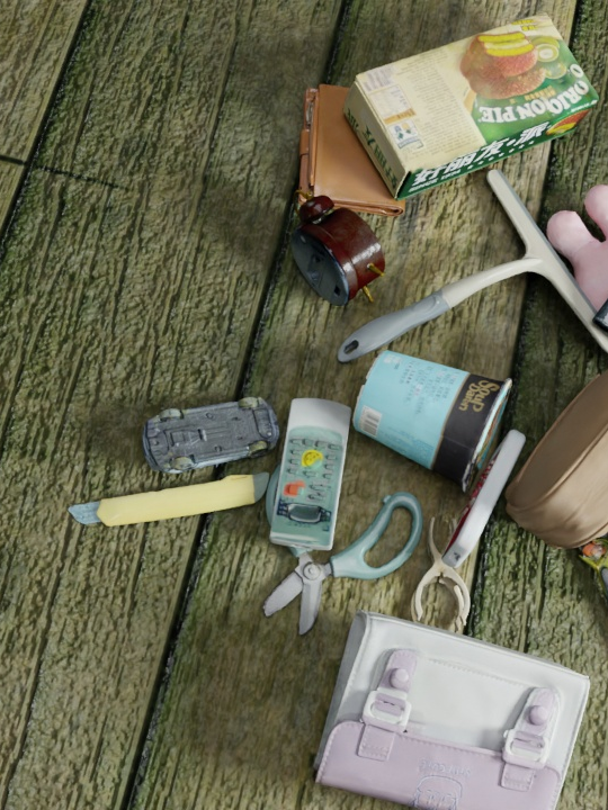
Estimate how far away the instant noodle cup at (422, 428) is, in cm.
93.3
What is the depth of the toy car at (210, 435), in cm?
92.5
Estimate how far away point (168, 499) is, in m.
0.901
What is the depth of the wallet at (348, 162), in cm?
103.8
